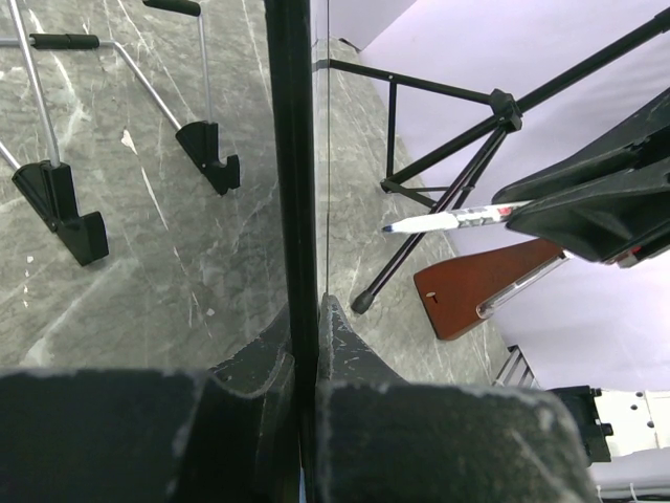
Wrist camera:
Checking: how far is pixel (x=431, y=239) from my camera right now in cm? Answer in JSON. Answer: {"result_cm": 73.1}
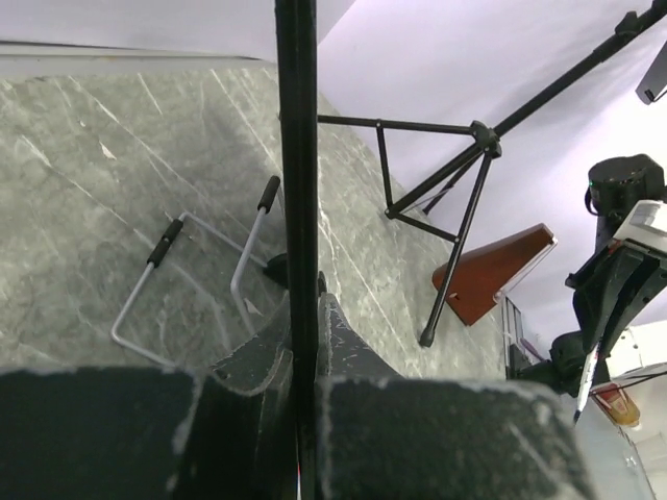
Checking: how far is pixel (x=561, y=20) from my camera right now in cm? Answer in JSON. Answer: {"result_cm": 74.0}
